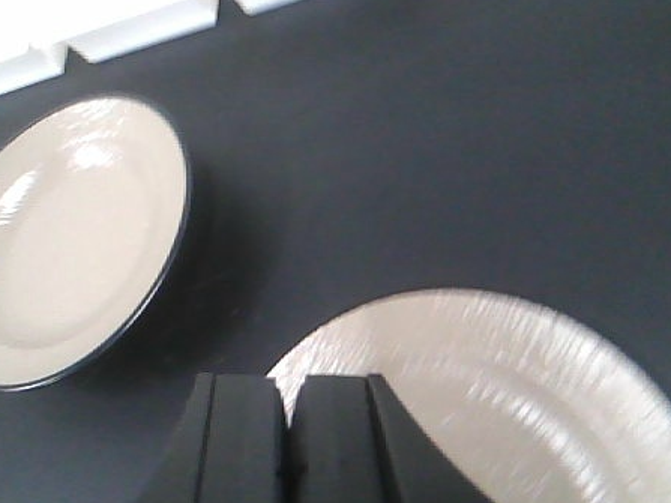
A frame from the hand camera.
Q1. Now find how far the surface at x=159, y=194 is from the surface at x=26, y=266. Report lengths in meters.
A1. 0.119 meters.

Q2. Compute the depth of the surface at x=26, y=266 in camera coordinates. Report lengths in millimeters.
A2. 518 millimeters.

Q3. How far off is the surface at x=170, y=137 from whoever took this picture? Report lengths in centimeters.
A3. 48.1 centimeters.

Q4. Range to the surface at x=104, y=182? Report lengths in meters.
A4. 0.518 meters.

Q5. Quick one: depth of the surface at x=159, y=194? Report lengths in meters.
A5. 0.483 meters.

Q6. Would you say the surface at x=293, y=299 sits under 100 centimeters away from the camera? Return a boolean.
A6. True

